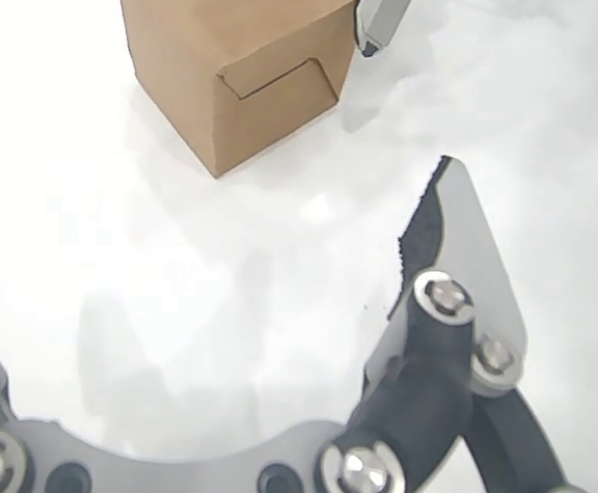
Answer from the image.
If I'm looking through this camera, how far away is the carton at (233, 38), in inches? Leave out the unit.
7.2
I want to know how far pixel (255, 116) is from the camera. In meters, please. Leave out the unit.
0.220
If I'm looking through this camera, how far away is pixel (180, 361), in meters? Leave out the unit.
0.213
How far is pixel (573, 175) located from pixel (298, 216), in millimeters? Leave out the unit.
136
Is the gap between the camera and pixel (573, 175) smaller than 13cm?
No.
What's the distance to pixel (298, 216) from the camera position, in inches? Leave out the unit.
9.6
